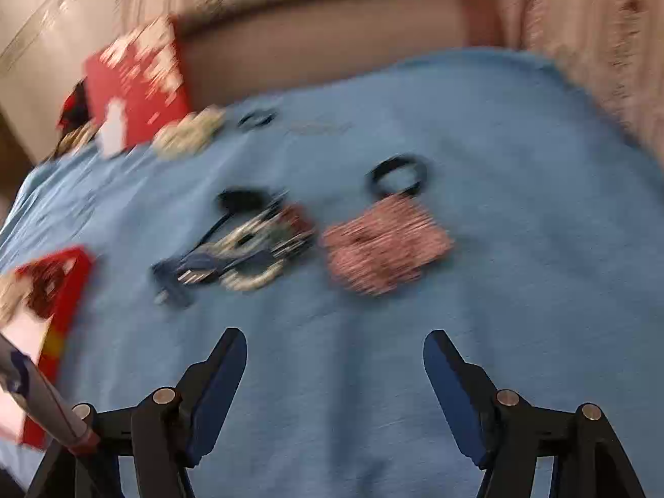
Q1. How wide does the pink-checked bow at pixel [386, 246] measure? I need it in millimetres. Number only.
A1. 85

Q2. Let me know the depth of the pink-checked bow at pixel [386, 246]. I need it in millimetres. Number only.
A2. 212

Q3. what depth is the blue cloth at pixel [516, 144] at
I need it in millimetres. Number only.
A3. 294

